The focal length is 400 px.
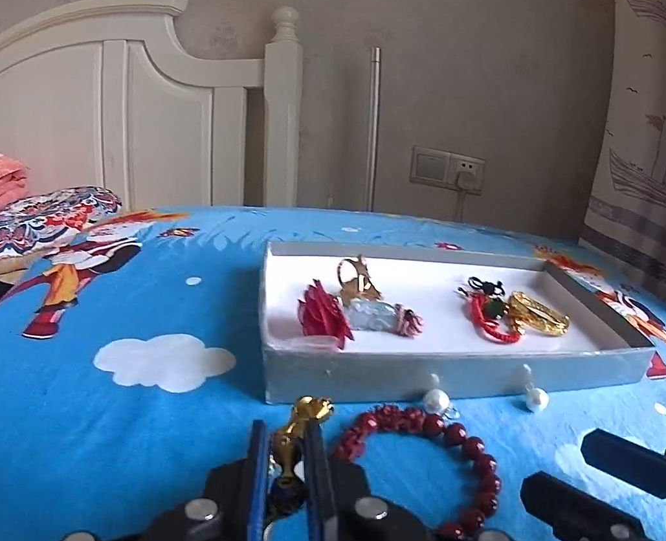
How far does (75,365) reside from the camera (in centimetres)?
20.4

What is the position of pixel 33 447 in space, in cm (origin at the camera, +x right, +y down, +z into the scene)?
(-14.5, 8.1, 13.9)

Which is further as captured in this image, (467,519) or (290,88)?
(290,88)

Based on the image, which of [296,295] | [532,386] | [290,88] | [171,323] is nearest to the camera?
[532,386]

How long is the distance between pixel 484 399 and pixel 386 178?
77.6 cm

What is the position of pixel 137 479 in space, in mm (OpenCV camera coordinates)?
(-83, 87, 138)

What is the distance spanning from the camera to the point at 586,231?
2.272 feet

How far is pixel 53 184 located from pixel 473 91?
1157mm

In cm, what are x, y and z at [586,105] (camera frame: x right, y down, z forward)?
(64.8, -44.4, 80.4)

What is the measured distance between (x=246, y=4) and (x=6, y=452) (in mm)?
1013

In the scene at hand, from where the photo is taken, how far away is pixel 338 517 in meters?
0.07

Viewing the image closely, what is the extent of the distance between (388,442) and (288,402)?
5.6 cm

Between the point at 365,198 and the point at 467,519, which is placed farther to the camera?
the point at 365,198

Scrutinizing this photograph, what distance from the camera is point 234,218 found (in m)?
0.50

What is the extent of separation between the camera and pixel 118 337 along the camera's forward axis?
0.783 feet

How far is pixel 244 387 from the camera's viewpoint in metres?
0.21

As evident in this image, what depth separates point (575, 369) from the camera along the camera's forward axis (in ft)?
0.72

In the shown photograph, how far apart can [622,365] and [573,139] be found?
0.83 m

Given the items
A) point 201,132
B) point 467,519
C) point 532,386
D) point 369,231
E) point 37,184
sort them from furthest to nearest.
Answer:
point 37,184 → point 201,132 → point 369,231 → point 532,386 → point 467,519

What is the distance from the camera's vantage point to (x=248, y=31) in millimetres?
837

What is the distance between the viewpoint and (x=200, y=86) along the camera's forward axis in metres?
0.84

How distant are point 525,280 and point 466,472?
277 mm
